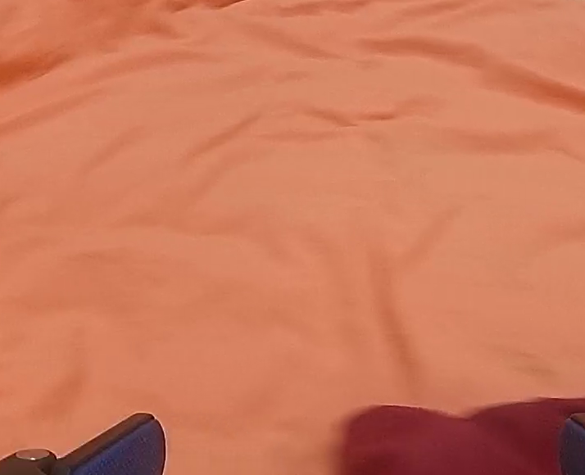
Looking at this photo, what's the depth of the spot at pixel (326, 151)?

536 mm

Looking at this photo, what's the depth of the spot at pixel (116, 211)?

424 mm

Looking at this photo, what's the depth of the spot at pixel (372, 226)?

429 mm

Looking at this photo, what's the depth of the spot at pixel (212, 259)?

389 mm

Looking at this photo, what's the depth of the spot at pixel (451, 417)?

287 mm

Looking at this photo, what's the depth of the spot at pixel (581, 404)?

286 mm

